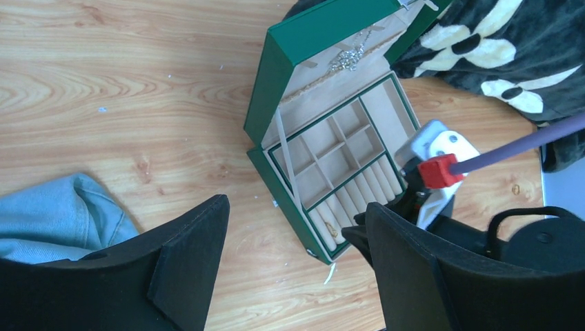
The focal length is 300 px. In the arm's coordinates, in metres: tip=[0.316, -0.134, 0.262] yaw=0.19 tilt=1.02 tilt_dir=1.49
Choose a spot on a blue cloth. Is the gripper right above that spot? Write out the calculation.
Blue cloth: at (63, 221)
Spot straight below the gripper: (221, 198)
Offset right in the picture ≈ -0.153 m
Offset up in the picture ≈ -0.023 m
Picture right, in the arm's axes = (cos(yaw), sin(yaw)) = (cos(0.19), sin(0.19)) = (0.982, 0.189)
Picture up, in the arm's axes = (-sin(yaw), cos(yaw)) = (-0.189, 0.982)
Move = offset right × picture right + offset up × picture up = -0.153 × (0.982, 0.189) + (-0.023) × (-0.189, 0.982) = (-0.146, -0.052) m
New position = tip + move = (0.316, -0.134) + (-0.146, -0.052) = (0.170, -0.186) m
Length of the move = √((-0.146)² + (-0.052)²) = 0.155 m
Lined up (within 0.02 m)? 0.155 ≥ 0.02, so no
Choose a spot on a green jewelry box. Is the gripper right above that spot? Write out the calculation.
Green jewelry box: at (332, 121)
Spot straight below the gripper: (221, 198)
Offset right in the picture ≈ 0.128 m
Offset up in the picture ≈ 0.102 m
Picture right, in the arm's axes = (cos(yaw), sin(yaw)) = (cos(0.19), sin(0.19)) = (0.982, 0.189)
Picture up, in the arm's axes = (-sin(yaw), cos(yaw)) = (-0.189, 0.982)
Move = offset right × picture right + offset up × picture up = 0.128 × (0.982, 0.189) + 0.102 × (-0.189, 0.982) = (0.106, 0.124) m
New position = tip + move = (0.316, -0.134) + (0.106, 0.124) = (0.422, -0.010) m
Length of the move = √(0.106² + 0.124²) = 0.163 m
Lined up (within 0.02 m)? 0.163 ≥ 0.02, so no
